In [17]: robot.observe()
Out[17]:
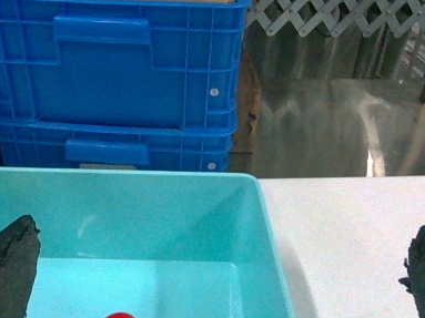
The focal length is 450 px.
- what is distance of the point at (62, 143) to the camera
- Roughly 21.8 inches.
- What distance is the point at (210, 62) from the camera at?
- Somewhere near 19.9 inches.
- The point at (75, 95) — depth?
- The point at (75, 95) sits about 20.6 inches away.
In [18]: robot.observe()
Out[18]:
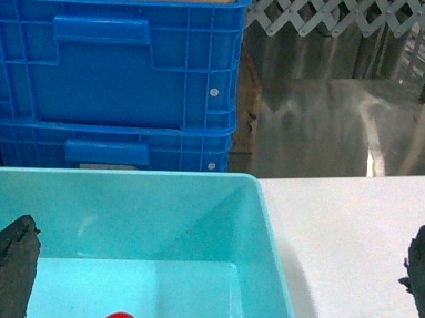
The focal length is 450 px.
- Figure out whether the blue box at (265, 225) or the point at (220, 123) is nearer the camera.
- The blue box at (265, 225) is in front.
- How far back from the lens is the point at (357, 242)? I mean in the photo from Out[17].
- The camera is 19.1 inches from the point at (357, 242).
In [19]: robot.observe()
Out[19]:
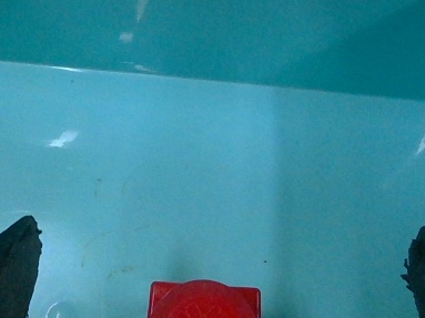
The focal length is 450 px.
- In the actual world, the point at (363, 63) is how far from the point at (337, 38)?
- That's roughly 0.7 inches.
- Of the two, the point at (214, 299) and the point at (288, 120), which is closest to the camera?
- The nearer one is the point at (214, 299).
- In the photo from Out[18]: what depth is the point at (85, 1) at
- It's 18.1 inches away.
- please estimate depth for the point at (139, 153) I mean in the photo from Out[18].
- The camera is 21.5 inches from the point at (139, 153).
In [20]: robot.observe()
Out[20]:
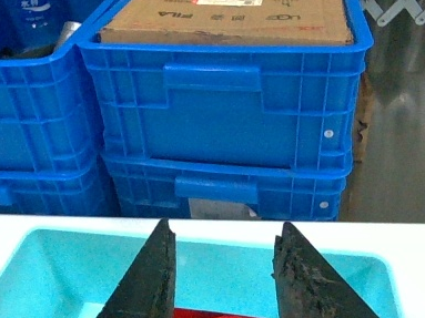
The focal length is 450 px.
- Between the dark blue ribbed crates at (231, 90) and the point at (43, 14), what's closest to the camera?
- The dark blue ribbed crates at (231, 90) are the nearer one.
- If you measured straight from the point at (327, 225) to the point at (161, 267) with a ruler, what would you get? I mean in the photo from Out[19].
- ~2.5 inches
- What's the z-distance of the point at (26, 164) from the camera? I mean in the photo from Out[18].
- Around 22.6 inches.
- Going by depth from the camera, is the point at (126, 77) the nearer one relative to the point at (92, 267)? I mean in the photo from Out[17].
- nope
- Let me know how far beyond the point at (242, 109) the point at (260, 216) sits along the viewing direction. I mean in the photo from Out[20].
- 3.5 inches more distance.
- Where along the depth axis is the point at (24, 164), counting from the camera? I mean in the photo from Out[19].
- I'd say 7.2 inches.
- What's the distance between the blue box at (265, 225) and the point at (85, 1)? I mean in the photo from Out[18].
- Looks like 12.0 inches.
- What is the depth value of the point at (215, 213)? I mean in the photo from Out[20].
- Around 23.6 inches.
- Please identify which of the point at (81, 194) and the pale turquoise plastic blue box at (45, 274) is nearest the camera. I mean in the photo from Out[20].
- The nearer one is the pale turquoise plastic blue box at (45, 274).
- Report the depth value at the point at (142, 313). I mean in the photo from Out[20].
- That's 2.8 inches.
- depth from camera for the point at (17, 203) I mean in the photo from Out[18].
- Its depth is about 15.2 inches.
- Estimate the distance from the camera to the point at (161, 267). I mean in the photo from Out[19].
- Estimated at 6.5 inches.
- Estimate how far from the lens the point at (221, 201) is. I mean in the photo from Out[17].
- Approximately 15.6 inches.
